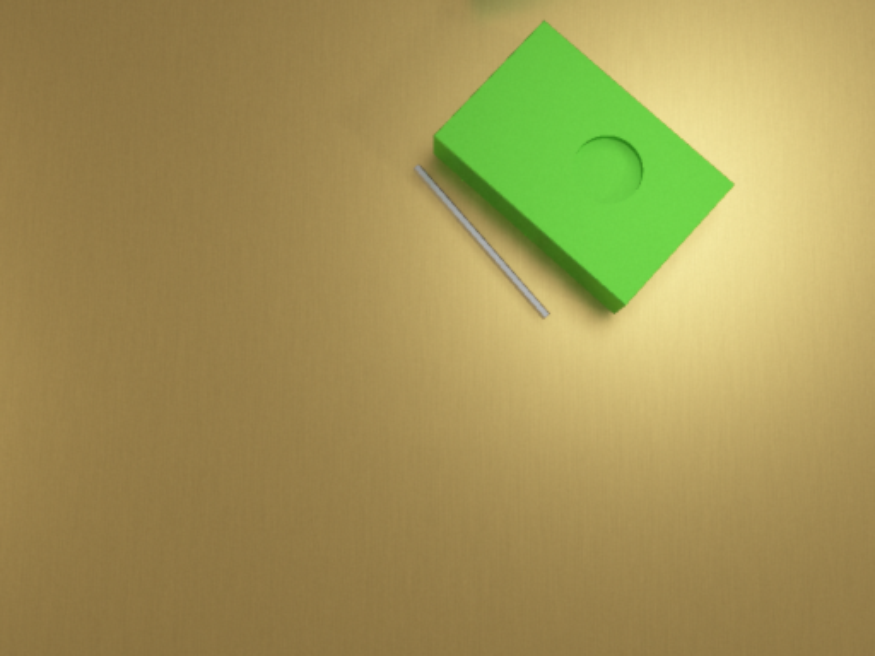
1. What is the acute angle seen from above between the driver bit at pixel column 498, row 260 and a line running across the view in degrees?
50°.
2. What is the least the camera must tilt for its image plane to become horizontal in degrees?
7°.
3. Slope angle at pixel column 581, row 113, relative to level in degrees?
0°.
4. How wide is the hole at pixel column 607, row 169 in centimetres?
2.9 centimeters.
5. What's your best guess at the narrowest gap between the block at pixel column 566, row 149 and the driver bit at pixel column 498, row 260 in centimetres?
0.8 centimeters.
